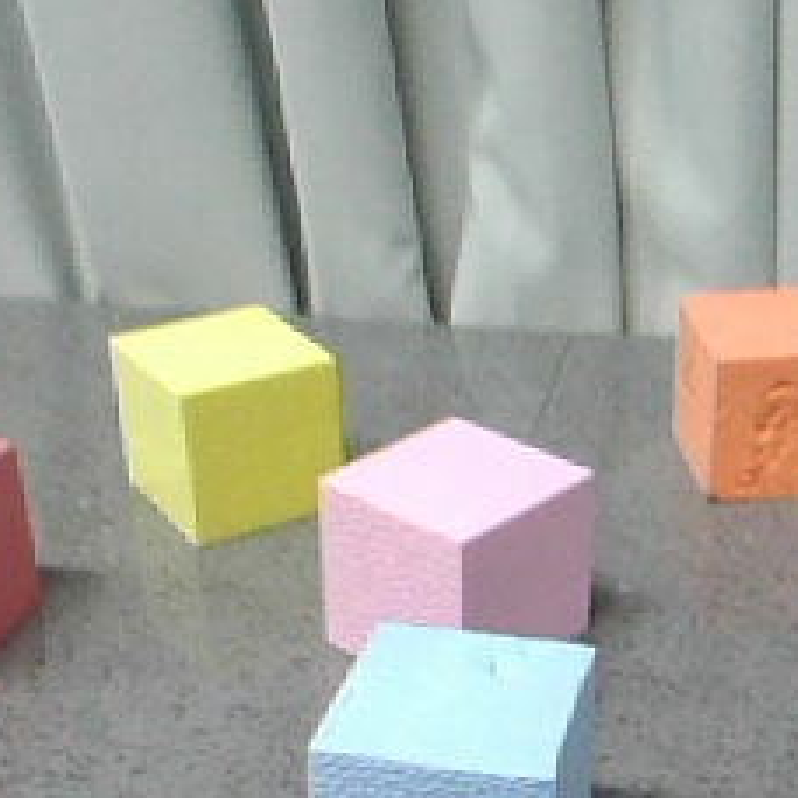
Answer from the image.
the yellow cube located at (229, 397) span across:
84 mm
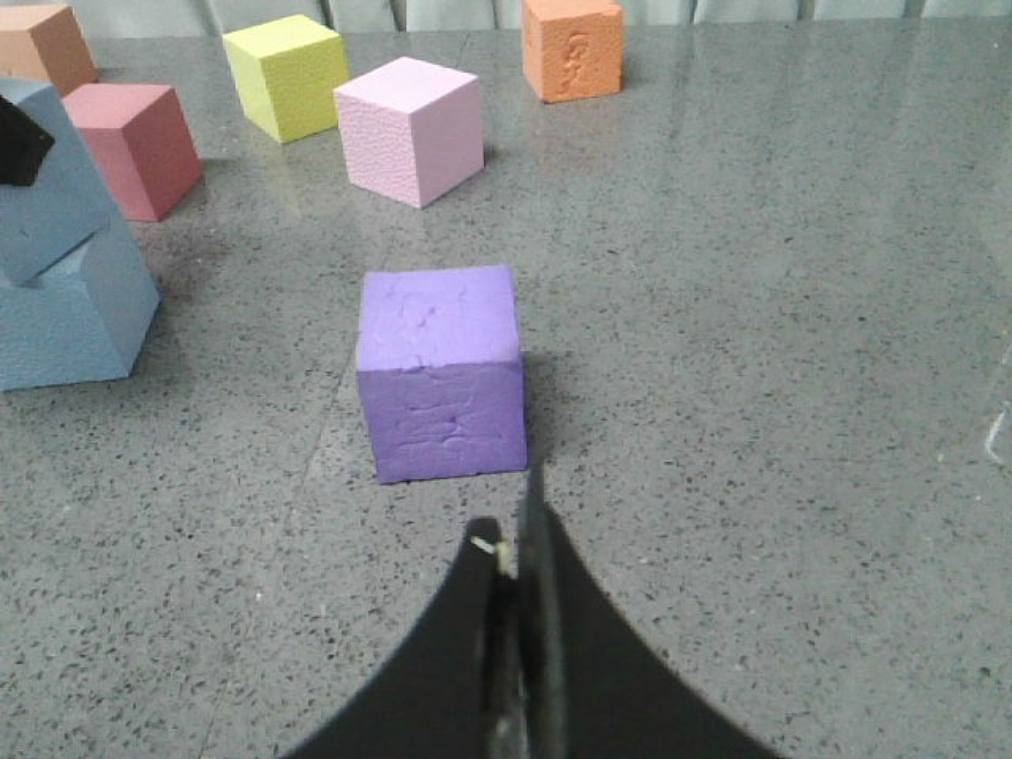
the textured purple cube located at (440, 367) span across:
56 mm
